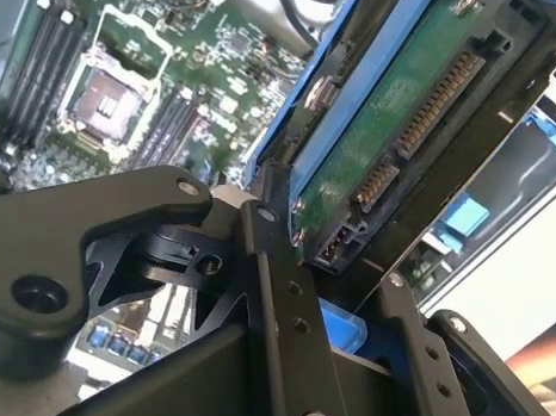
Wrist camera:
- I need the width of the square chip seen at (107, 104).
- About 5.0 cm.
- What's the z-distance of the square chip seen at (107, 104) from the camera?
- About 45.1 cm.
